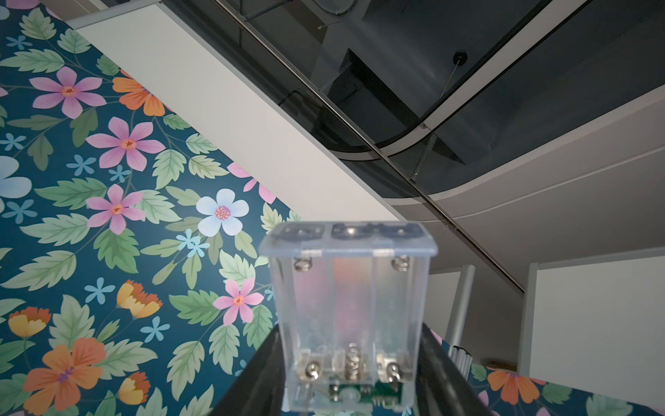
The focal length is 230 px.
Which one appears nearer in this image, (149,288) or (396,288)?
(396,288)

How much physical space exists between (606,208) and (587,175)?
0.855 feet

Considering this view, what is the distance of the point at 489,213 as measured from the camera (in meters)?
1.73

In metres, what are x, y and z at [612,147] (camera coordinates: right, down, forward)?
(1.351, -0.259, 1.164)

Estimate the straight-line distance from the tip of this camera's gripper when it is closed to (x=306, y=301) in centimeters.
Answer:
3.1

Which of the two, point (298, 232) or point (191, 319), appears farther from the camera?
point (191, 319)

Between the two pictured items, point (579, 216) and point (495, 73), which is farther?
point (579, 216)

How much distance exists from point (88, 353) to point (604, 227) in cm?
225.3

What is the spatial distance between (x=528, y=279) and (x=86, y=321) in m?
0.86

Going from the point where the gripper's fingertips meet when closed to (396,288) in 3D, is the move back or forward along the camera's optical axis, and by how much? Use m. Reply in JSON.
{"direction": "back", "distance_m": 0.022}

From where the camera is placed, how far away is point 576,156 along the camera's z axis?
125.9cm

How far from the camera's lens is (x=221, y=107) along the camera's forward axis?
60.5 cm

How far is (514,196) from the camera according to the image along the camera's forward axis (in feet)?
5.14

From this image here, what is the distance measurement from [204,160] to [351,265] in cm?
47.6

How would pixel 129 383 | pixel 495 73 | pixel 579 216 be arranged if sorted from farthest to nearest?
pixel 579 216 > pixel 495 73 > pixel 129 383

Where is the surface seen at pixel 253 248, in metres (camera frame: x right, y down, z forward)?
(-0.168, 0.080, 0.434)

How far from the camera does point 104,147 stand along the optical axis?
0.39m

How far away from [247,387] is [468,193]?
1895 millimetres

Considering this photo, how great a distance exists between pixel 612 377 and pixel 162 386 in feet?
2.29

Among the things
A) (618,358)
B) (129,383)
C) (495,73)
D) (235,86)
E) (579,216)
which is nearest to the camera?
(129,383)

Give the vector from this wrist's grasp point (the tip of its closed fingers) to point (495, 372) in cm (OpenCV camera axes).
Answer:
(30.4, 26.8, 37.2)

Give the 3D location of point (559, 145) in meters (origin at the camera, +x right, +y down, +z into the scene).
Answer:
(1.178, -0.291, 1.271)

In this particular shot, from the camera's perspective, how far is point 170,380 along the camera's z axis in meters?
0.34

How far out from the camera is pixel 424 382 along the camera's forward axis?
7.3cm

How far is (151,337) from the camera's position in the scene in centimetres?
34.1

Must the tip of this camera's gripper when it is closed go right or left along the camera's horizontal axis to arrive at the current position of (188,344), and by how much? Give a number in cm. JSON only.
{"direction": "left", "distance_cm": 23.7}

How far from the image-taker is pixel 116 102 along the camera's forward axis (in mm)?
417
